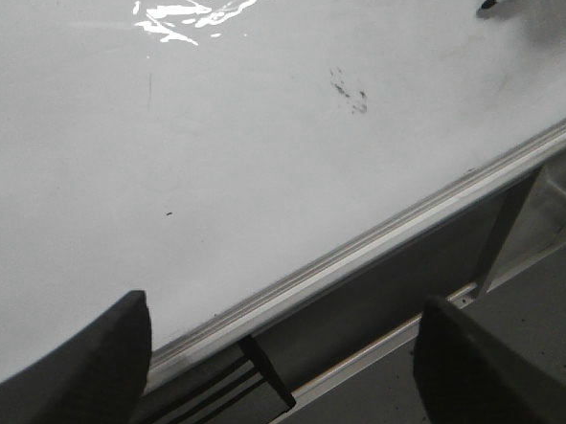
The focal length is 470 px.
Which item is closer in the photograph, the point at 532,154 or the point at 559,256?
the point at 532,154

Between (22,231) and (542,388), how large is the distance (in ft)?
0.711

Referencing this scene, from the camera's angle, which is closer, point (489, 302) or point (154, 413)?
point (154, 413)

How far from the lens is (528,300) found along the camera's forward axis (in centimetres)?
112.1

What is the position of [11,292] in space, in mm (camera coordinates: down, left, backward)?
(38, 129, -228)

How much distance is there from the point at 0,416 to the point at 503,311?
120.1 centimetres

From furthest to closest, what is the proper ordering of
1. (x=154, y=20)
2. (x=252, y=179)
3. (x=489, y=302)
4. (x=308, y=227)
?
1. (x=489, y=302)
2. (x=308, y=227)
3. (x=252, y=179)
4. (x=154, y=20)

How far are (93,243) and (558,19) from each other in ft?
0.948

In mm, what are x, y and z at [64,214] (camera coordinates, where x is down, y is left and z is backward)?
(1, 102, -224)

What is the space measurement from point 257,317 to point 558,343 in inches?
40.46

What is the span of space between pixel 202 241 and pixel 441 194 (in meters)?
0.148

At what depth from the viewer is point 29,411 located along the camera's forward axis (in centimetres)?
6.8

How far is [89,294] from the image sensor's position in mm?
241

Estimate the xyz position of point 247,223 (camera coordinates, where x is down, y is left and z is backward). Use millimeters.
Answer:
(6, 19, -259)

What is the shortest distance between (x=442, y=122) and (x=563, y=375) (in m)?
0.988

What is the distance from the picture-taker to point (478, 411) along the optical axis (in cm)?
8.6

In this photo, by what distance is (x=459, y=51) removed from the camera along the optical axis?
263mm

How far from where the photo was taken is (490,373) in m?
0.082

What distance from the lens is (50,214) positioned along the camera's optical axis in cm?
22.2

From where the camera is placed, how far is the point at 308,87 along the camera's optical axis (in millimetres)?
244

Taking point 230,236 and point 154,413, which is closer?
point 230,236

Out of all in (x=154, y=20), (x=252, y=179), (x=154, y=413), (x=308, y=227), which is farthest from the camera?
(x=154, y=413)

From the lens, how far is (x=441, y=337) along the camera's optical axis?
0.332 feet
